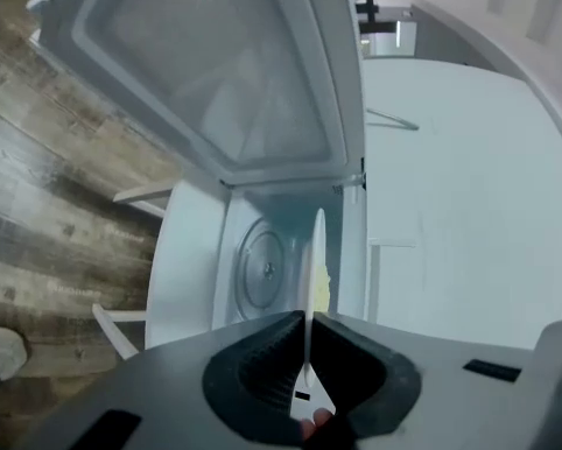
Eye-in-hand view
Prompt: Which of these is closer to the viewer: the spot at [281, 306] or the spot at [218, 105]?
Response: spot at [218, 105]

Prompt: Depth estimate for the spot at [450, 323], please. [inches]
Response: 13.9

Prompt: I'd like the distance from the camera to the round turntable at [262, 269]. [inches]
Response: 14.8

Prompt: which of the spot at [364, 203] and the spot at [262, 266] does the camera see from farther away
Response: spot at [262, 266]

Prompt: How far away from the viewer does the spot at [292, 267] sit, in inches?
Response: 19.2

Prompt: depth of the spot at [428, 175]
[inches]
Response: 20.2

